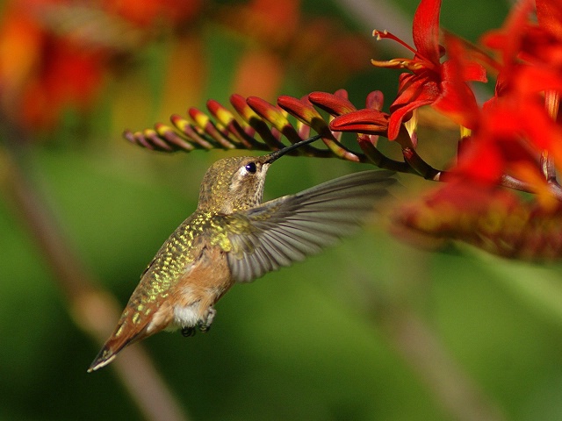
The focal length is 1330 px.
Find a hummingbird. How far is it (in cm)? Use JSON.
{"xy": [238, 244], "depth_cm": 33.2}
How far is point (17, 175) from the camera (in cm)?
40.0
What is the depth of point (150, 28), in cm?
42.8
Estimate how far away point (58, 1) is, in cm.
43.1
